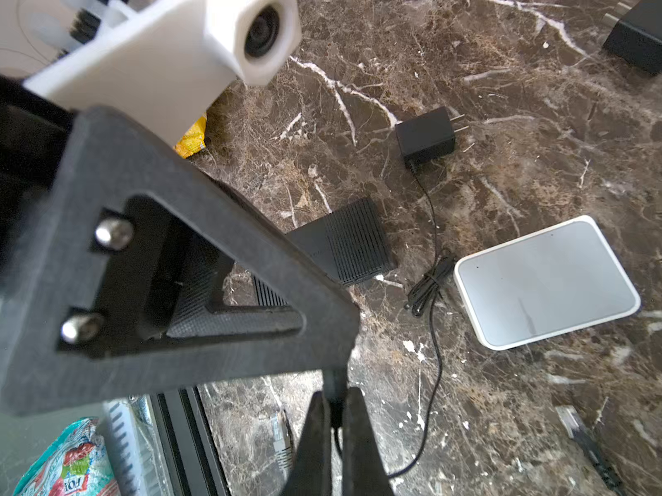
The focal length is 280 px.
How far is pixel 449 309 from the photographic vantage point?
0.240m

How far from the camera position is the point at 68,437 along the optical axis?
0.323 metres

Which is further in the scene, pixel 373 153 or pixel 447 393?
pixel 373 153

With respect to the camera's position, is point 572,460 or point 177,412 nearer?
point 572,460

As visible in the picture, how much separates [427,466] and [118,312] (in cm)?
24.7

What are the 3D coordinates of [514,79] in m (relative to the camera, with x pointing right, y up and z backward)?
(0.179, 0.154, -0.265)

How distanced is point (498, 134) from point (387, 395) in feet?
0.811

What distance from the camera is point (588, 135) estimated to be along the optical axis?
0.762 feet

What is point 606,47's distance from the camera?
0.240m

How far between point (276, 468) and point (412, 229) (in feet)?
0.805

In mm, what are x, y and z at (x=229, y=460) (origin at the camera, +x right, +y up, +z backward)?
(-100, -196, -279)

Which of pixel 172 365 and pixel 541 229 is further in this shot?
pixel 541 229

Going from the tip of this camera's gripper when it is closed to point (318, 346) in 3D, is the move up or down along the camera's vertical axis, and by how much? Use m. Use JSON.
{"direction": "up", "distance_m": 0.024}

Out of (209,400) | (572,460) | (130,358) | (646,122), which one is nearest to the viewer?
(130,358)

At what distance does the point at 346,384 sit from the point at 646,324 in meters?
0.245

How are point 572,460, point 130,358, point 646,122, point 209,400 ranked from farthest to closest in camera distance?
point 209,400
point 646,122
point 572,460
point 130,358

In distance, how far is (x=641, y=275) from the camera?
0.200 metres

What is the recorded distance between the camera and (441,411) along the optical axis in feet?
0.738

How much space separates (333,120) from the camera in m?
0.327

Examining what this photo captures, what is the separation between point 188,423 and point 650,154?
482 millimetres

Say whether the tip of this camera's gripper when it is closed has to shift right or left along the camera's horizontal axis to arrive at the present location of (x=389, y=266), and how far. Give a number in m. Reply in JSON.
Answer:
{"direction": "right", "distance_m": 0.052}

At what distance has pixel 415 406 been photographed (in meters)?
0.232

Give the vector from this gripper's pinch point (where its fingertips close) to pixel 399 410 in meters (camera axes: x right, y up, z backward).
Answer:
(0.057, -0.080, -0.141)

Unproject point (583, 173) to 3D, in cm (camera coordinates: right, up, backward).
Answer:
(21.2, 5.9, -22.7)

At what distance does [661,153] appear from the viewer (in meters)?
0.212

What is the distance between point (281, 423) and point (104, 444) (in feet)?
0.715

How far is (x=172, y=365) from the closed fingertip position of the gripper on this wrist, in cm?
5.3
